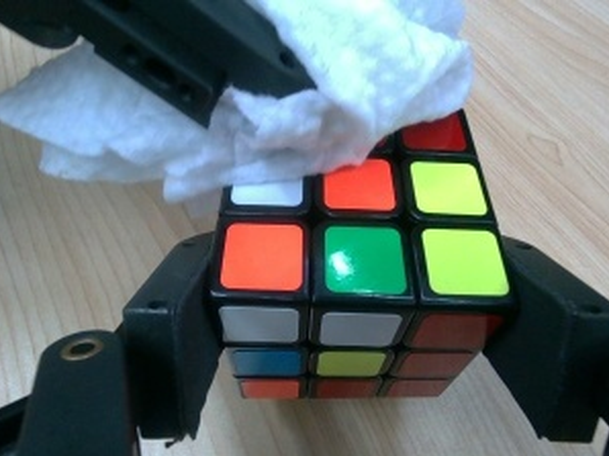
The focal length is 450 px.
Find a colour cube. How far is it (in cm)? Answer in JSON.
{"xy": [362, 295], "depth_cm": 7.1}
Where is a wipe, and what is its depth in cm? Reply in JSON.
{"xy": [381, 50], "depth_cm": 7.3}
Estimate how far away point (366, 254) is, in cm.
7.5
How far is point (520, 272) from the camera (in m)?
0.074
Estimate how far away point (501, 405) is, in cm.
14.3
